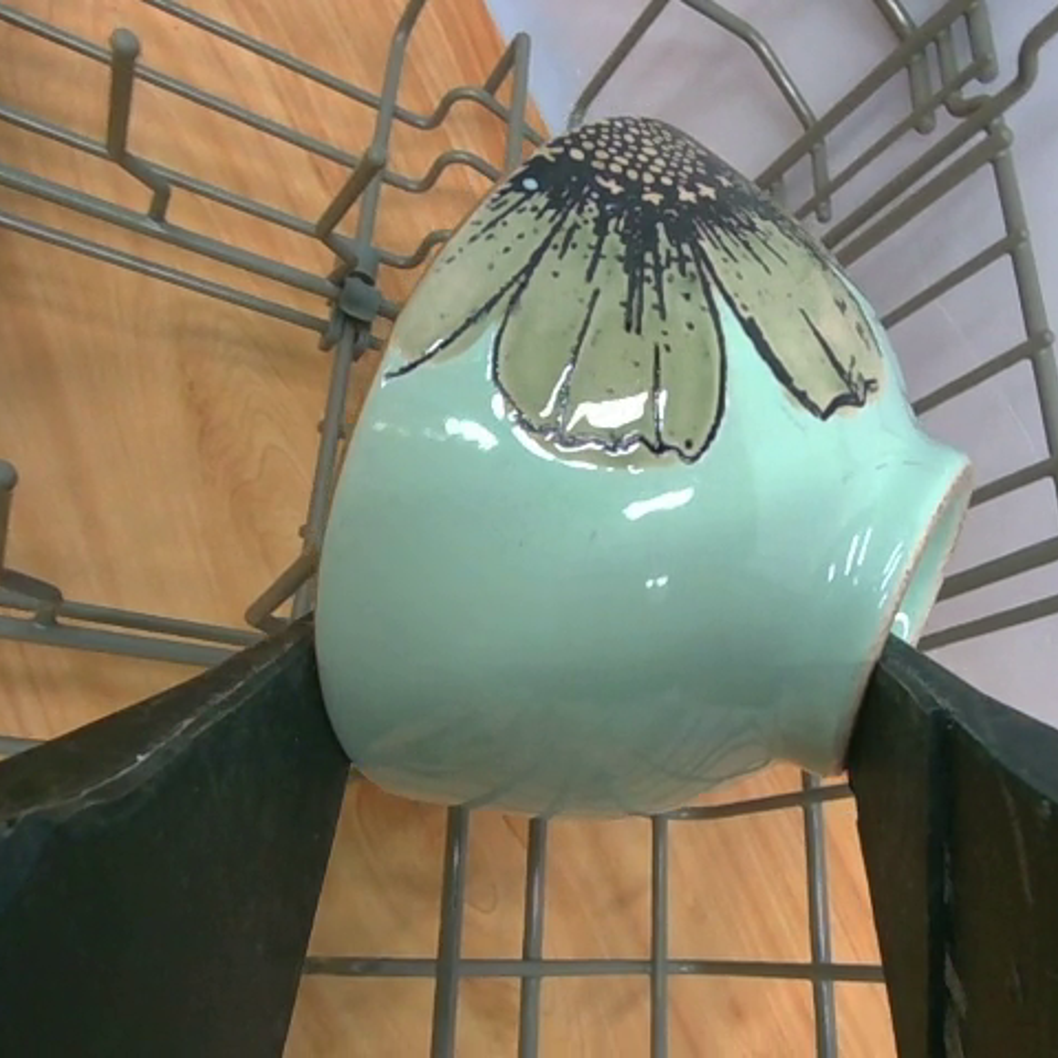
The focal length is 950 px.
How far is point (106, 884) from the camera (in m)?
0.079
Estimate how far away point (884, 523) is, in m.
0.117
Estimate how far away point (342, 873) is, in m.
0.242
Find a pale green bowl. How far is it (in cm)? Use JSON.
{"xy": [655, 497], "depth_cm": 11.0}
